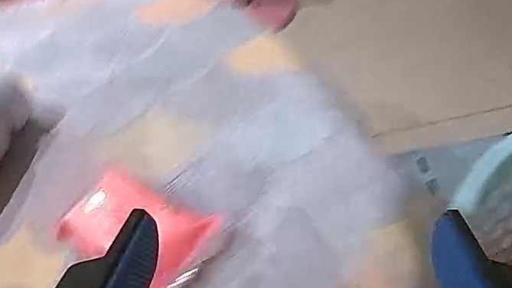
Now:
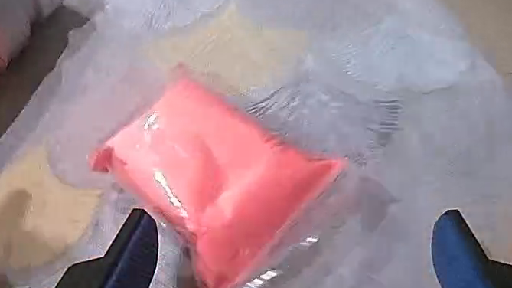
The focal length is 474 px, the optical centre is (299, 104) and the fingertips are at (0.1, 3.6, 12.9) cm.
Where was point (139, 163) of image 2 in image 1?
[84, 231]
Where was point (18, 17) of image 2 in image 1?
[0, 130]
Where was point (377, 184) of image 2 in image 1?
[252, 232]
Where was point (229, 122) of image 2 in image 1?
[149, 197]
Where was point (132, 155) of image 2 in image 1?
[79, 227]
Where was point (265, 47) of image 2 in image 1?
[178, 137]
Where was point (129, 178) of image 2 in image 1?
[82, 241]
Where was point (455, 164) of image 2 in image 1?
[313, 211]
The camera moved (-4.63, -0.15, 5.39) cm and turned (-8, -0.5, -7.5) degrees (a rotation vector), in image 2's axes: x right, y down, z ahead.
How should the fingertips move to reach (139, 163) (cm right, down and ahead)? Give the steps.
In image 1: (84, 231)
Lens distortion: too large to triangulate
Depth by eye ~ 12.6 cm
Right of the camera ~ -4.5 cm
Down from the camera ~ 1.7 cm
From the fingertips = (right, down, depth) - fingertips = (-4.5, 1.7, 12.6) - (0.1, 3.6, 12.9) = (-4.6, -1.9, -0.3) cm
Between the fingers? no
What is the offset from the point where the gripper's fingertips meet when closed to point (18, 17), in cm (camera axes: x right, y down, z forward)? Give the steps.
In image 1: (0, 130)
Lens distortion: too large to triangulate
Depth by eye ~ 16.0 cm
Right of the camera ~ -11.0 cm
Down from the camera ~ -3.4 cm
From the fingertips = (right, down, depth) - fingertips = (-11.0, -3.4, 16.0) - (0.1, 3.6, 12.9) = (-11.1, -7.0, 3.1) cm
Between the fingers? no
